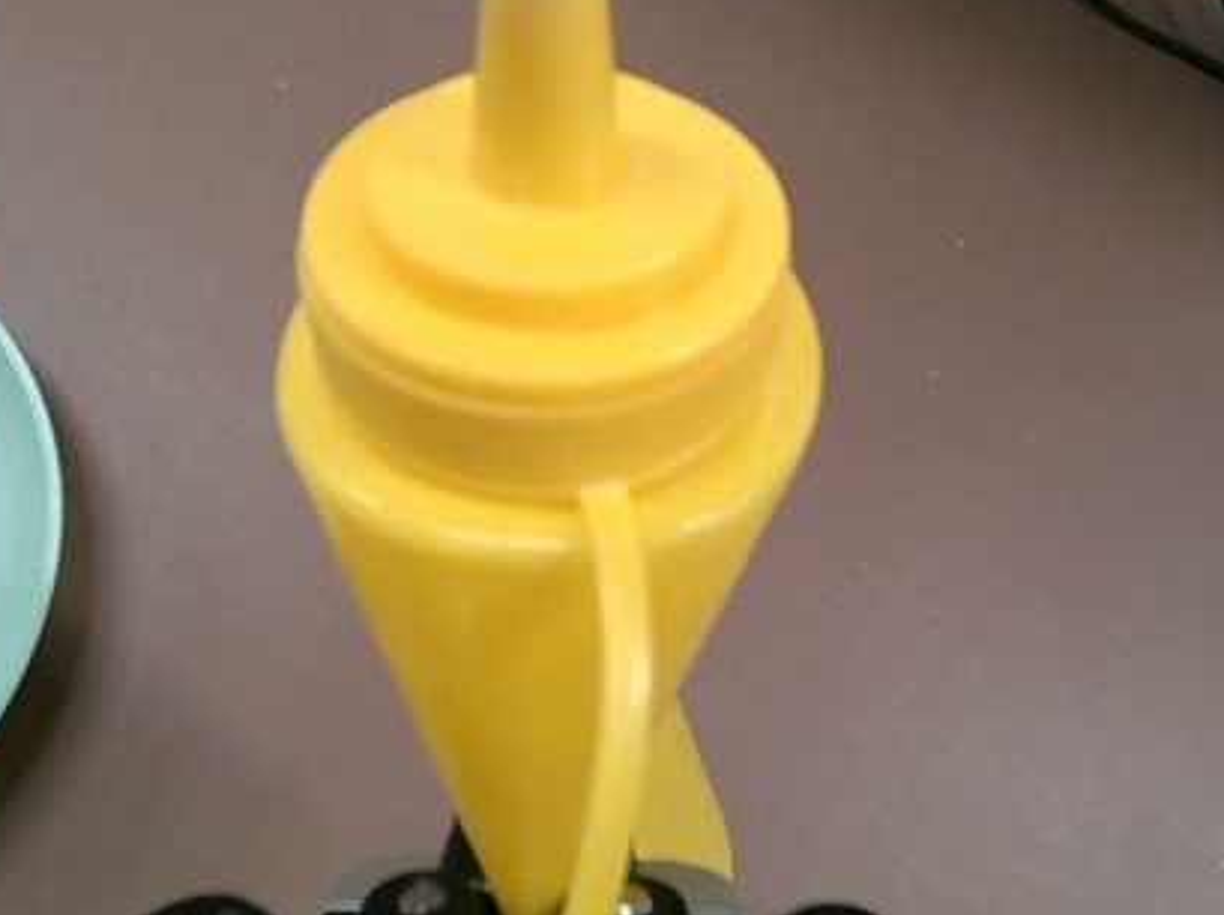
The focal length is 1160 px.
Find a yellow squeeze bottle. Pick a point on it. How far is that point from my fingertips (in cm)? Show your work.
Where the fingertips would meet: at (559, 820), depth ≈ 16.4 cm
Yellow squeeze bottle: at (552, 363), depth ≈ 9.2 cm
Ahead = object depth - fingertip depth = 9.2 - 16.4 = -7.2 cm
Right of the fingertips ≈ 0.4 cm
Down from the fingertips ≈ -6.3 cm
Distance = √(ahead² + right² + down²) = √((-7.2)² + 0.4² + (-6.3)²) = 9.6 cm
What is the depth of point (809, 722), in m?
0.347
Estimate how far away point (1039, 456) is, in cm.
39.3
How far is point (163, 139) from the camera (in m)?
0.361
